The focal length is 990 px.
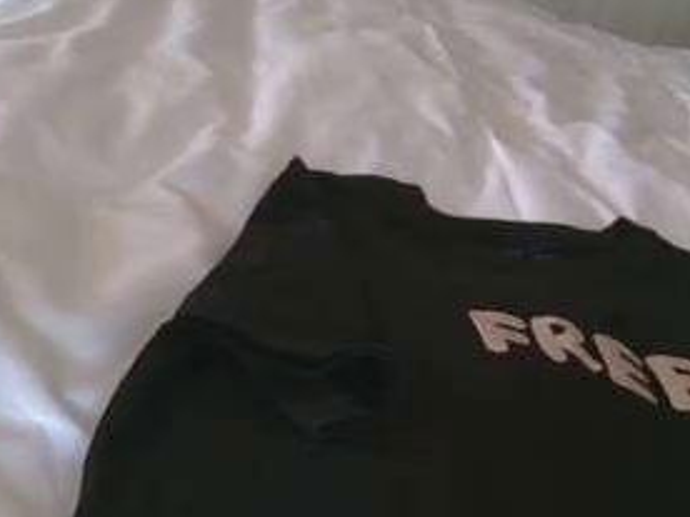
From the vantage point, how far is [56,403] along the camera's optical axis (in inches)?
16.05

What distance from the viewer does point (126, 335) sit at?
1.519 ft

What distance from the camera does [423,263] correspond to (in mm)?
619

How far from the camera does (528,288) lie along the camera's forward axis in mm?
616

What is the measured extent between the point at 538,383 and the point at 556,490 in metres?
0.087

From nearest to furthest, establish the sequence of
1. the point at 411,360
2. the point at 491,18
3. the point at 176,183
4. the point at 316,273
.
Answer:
the point at 411,360 < the point at 316,273 < the point at 176,183 < the point at 491,18

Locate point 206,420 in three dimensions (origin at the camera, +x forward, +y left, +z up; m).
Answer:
(0.414, 0.059, -0.069)

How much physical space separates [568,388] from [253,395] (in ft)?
0.570

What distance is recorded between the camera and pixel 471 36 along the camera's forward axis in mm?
1364

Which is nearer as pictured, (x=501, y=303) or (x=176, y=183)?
(x=501, y=303)

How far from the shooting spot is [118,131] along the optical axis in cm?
69.3

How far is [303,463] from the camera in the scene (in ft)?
1.323

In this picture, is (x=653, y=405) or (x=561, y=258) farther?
(x=561, y=258)

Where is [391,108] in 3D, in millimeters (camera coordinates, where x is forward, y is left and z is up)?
(893, -41, 129)

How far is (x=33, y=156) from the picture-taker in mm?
600

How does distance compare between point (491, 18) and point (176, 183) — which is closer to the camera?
point (176, 183)

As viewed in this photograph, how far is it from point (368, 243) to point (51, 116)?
8.78 inches

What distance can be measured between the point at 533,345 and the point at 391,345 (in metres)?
0.089

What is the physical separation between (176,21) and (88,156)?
0.406 metres

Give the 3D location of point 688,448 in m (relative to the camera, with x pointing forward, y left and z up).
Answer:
(0.494, -0.177, -0.097)

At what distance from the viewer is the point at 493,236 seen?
2.321 feet

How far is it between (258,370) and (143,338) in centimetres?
6.0

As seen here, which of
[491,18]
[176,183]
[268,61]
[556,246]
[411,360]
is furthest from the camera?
[491,18]
